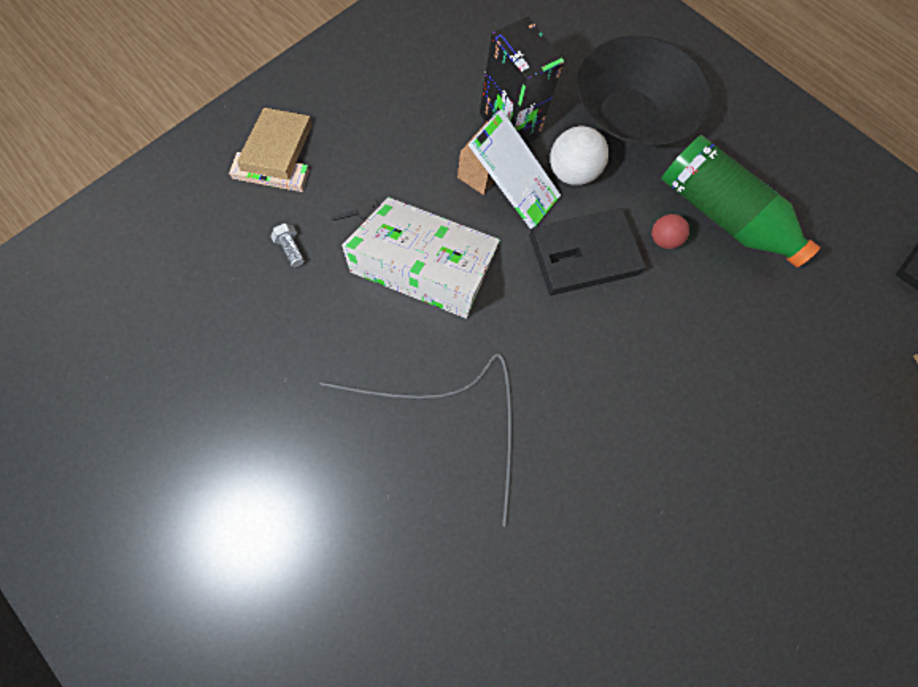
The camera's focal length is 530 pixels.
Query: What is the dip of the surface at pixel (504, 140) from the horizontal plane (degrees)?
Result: 36
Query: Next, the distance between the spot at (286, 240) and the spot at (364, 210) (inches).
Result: 4.0
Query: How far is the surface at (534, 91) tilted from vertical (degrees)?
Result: 0
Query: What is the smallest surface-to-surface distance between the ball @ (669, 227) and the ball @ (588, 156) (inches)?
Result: 3.4
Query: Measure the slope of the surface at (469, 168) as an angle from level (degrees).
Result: 89
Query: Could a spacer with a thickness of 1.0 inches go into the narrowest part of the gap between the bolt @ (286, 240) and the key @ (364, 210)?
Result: Yes.
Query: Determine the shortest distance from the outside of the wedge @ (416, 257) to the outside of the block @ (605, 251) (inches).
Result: 1.4
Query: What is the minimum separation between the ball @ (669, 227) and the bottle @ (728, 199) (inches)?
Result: 1.1
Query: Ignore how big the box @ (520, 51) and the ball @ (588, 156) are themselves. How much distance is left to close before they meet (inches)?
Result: 1.2
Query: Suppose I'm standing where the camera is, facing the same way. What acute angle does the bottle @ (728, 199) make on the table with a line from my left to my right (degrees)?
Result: 45
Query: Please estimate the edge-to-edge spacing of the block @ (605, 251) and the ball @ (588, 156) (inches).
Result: 1.5
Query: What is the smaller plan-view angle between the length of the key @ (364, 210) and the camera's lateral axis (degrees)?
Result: 18
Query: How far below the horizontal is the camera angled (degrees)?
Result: 73
